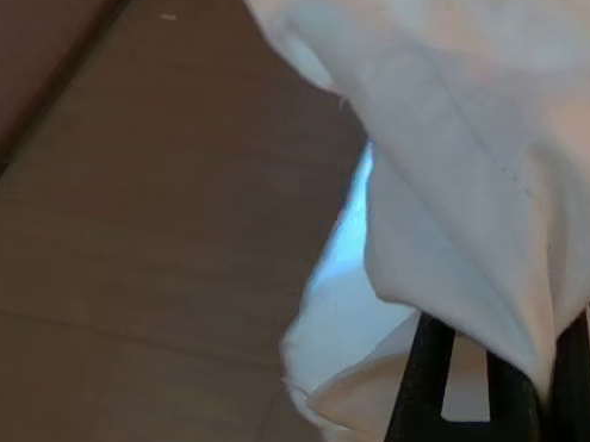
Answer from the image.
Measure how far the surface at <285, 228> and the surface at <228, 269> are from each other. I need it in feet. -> Straight line: 0.4 ft.
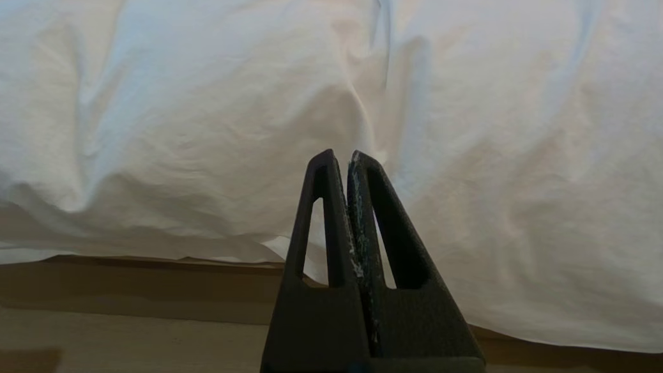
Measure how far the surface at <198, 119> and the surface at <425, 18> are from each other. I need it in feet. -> Straight line: 0.7 ft.
